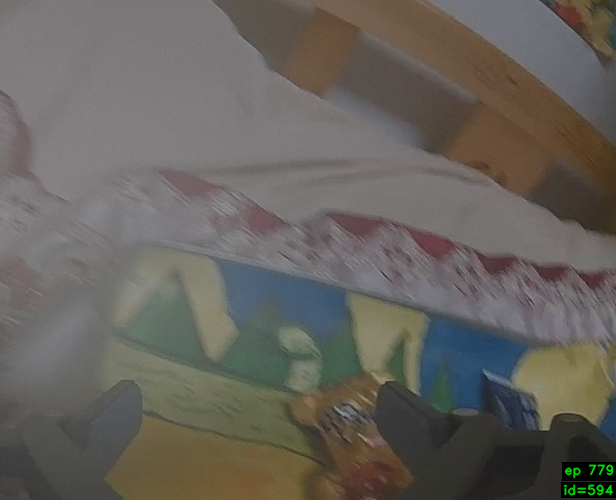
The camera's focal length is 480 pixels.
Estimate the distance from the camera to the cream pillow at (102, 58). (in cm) 28.1
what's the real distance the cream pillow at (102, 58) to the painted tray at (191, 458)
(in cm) 25.4
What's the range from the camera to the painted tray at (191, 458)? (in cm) 17.9
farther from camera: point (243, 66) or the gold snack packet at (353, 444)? point (243, 66)
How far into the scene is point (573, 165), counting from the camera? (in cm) 48.6
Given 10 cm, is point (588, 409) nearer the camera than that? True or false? False.
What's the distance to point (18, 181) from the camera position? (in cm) 23.4
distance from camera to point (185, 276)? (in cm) 23.1
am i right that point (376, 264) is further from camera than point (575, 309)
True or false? False.
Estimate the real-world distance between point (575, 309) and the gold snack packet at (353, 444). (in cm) 28.3
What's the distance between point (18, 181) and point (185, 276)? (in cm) 11.5
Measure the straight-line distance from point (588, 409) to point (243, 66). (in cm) 36.1
